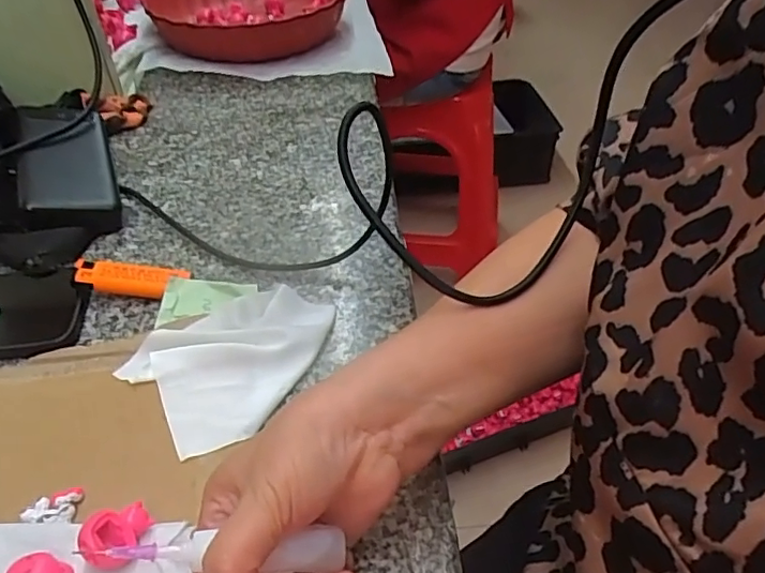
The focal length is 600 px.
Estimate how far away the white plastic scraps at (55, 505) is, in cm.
30.5
